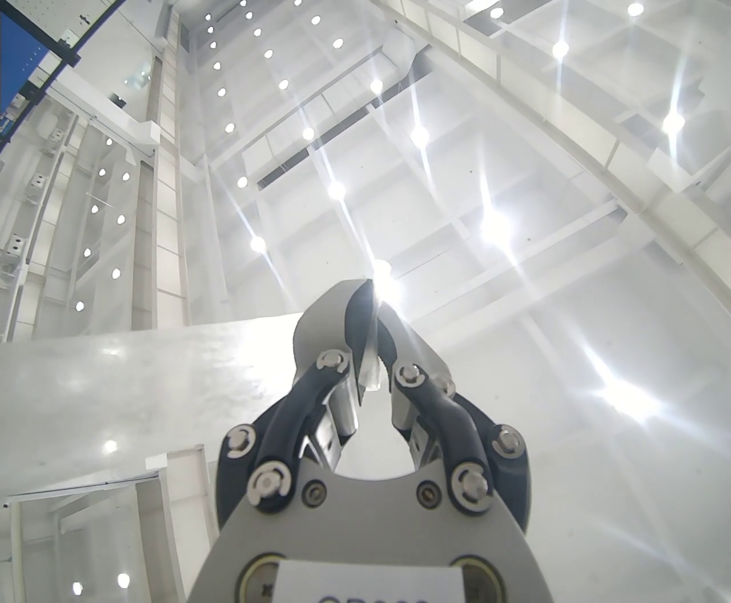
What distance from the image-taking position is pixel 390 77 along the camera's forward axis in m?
7.096

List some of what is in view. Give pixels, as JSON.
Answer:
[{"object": "sheet", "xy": [142, 388]}]

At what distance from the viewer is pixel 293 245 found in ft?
21.738
